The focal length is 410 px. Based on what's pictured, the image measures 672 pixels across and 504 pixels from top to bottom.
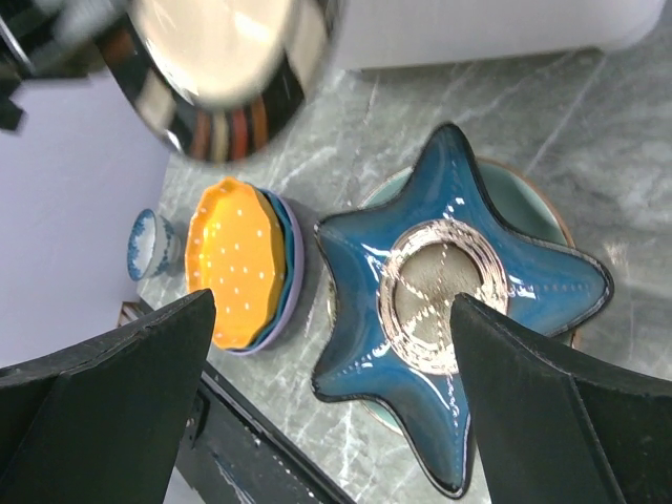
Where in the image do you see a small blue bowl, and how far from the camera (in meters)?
[152,244], 0.695 meters

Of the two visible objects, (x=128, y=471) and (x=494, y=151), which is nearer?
(x=128, y=471)

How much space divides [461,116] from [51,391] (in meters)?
0.346

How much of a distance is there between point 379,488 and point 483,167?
27.3 cm

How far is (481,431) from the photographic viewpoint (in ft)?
0.375

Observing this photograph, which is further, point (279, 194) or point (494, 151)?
point (279, 194)

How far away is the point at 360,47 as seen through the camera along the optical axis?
0.355m

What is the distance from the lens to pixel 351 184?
1.407 ft

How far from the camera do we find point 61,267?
0.739 metres

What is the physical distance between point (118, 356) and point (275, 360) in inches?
15.57

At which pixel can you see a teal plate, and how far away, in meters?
[525, 200], 0.248 meters

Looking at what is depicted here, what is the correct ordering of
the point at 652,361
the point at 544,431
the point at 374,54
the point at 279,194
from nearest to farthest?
the point at 544,431 → the point at 652,361 → the point at 374,54 → the point at 279,194

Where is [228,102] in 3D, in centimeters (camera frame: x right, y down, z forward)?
(-5.9, -7.6, 21.1)

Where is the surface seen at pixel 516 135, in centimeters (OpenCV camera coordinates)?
(13.1, -8.7, 31.2)

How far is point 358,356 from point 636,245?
19.9 centimetres

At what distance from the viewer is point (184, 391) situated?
12.2cm

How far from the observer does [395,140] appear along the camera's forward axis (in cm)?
39.6

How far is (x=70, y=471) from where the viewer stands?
0.242ft

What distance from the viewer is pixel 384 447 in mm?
348
